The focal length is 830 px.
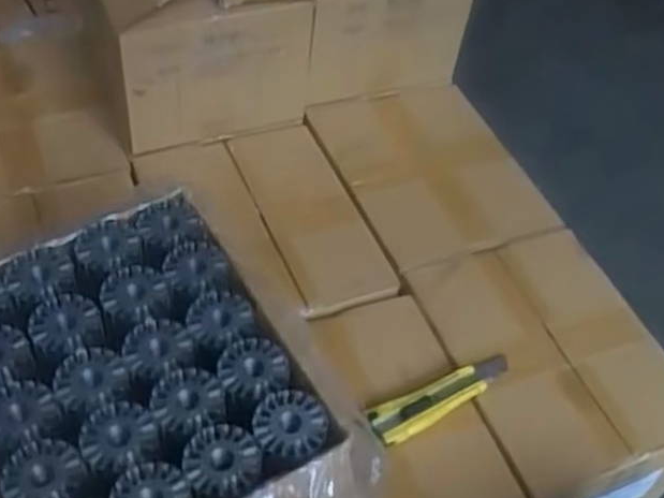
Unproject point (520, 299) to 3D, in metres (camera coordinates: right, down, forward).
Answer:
(0.202, 0.055, 0.889)

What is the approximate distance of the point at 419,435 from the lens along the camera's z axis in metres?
0.763

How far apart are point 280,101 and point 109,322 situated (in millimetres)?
453

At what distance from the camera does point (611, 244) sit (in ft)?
6.956

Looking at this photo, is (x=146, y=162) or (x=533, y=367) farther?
(x=146, y=162)

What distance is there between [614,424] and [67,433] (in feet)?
1.665

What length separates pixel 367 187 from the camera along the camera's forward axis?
965 millimetres

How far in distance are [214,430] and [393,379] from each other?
0.268m

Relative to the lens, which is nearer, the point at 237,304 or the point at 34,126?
the point at 237,304

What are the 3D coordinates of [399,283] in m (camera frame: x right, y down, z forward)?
(0.072, 0.037, 0.886)

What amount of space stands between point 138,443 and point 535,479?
1.237 ft

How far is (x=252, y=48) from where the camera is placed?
36.64 inches

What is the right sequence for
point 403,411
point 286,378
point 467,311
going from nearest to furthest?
point 286,378 → point 403,411 → point 467,311

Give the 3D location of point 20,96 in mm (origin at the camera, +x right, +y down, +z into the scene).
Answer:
(-391, -192, 1037)

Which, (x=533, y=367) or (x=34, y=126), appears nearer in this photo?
(x=533, y=367)

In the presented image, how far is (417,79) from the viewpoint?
109.1 centimetres

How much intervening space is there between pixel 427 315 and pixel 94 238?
0.353m

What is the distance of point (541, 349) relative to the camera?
0.847 m

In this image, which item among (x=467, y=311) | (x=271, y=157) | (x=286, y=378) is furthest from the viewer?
(x=271, y=157)

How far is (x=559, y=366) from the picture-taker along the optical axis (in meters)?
0.838

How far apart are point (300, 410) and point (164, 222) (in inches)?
8.17

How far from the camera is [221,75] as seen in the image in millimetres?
940

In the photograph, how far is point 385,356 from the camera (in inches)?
32.38
